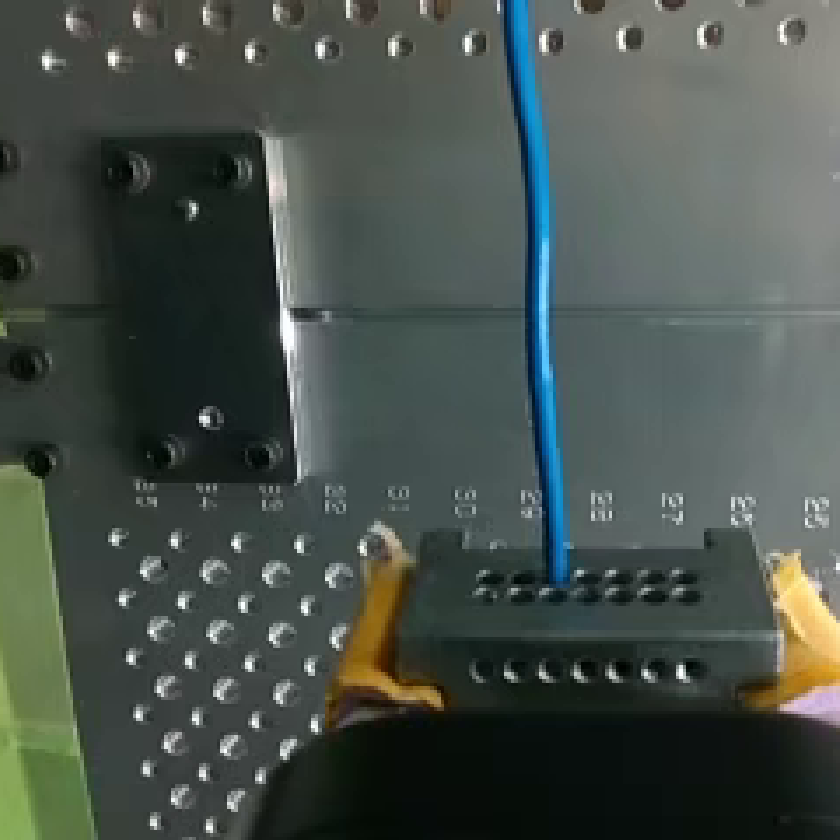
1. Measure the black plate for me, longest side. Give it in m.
0.098 m
